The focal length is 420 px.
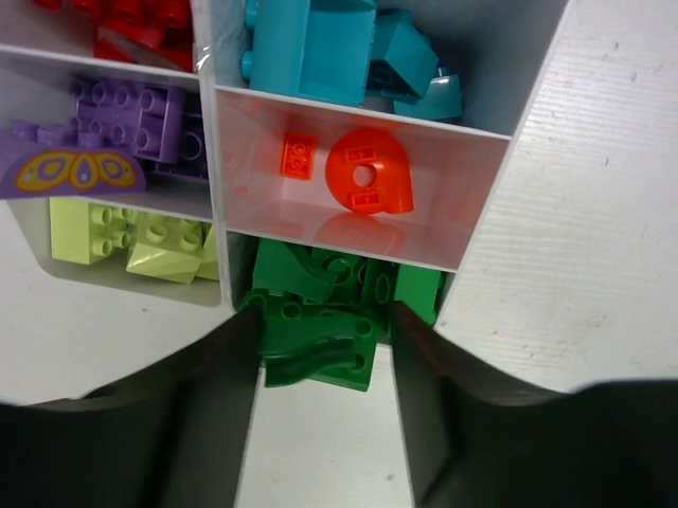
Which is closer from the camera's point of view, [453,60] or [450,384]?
[450,384]

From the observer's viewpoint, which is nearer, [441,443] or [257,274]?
[441,443]

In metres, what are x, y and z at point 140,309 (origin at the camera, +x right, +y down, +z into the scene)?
(-0.134, 0.035, 0.278)

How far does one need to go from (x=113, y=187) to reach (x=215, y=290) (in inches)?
2.63

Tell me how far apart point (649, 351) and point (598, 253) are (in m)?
0.074

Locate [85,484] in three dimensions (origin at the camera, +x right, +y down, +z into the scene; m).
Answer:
(-0.031, 0.028, 0.050)

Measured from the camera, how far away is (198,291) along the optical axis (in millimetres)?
208

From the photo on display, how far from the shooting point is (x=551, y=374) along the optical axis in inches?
10.42

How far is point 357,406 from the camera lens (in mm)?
283

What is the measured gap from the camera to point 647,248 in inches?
9.41

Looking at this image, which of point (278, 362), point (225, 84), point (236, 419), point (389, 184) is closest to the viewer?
point (236, 419)

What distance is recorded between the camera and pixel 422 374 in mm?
87

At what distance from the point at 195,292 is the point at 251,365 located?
0.097 meters

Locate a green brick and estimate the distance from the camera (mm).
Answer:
[319, 361], 155 mm

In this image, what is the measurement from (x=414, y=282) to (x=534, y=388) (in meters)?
0.093

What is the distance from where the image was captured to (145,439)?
0.190ft

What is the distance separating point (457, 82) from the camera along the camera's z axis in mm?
192

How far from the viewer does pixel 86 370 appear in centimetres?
29.5
